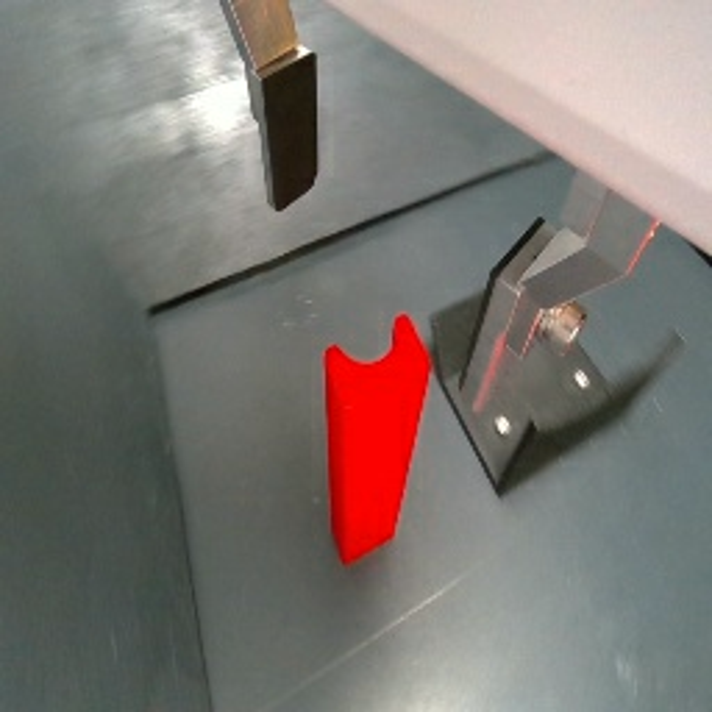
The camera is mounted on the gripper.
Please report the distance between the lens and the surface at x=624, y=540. ~0.294 m.
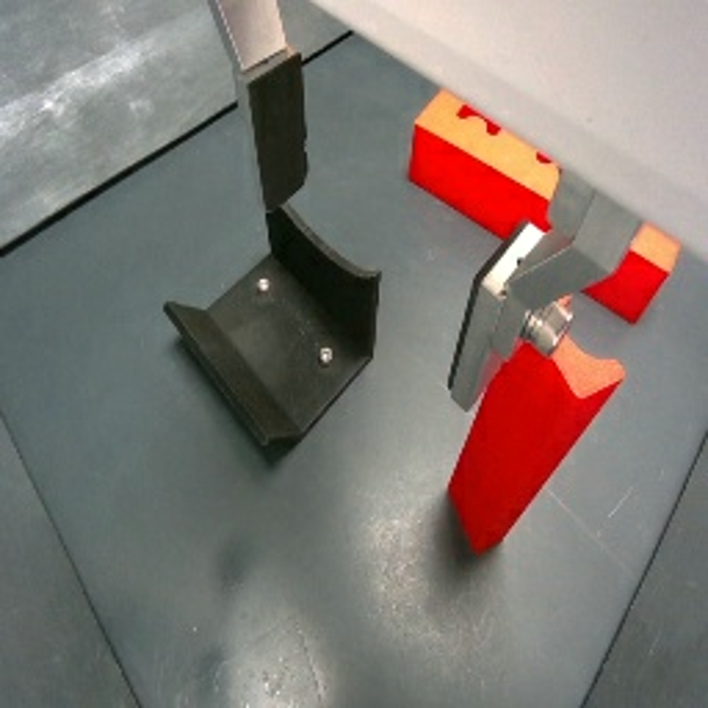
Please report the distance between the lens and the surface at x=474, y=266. ~0.389 m.
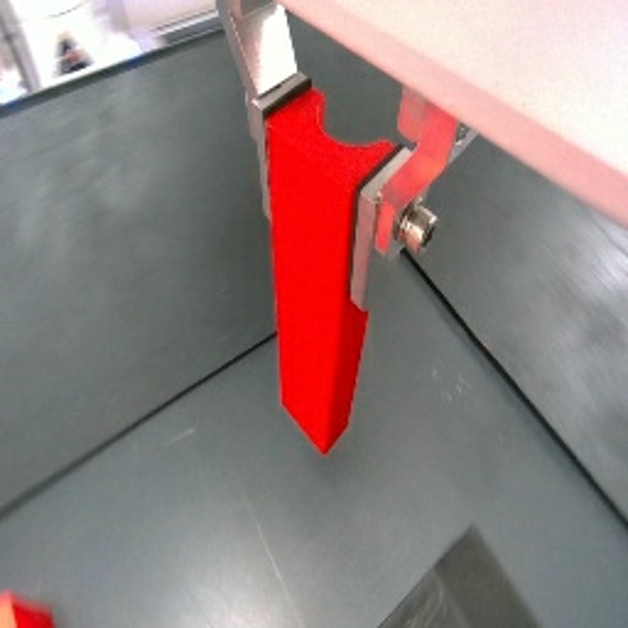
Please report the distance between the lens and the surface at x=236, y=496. ~0.318 m.
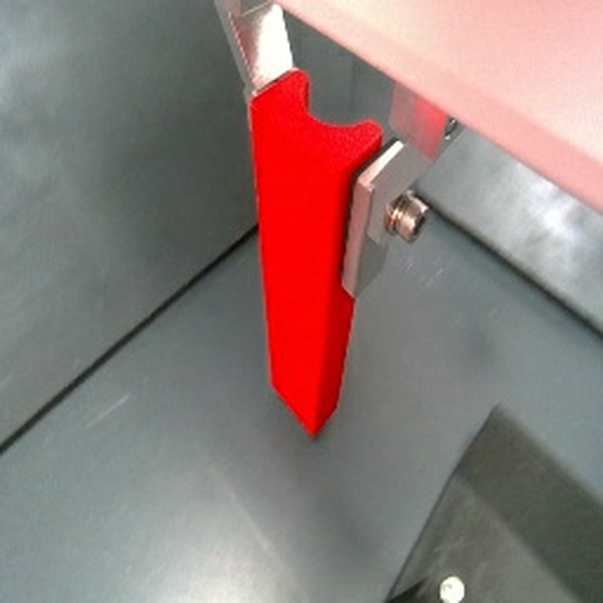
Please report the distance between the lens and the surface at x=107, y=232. ~0.255 m.
